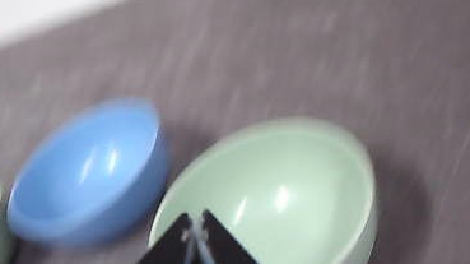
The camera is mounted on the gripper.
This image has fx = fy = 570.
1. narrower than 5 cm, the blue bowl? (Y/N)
N.
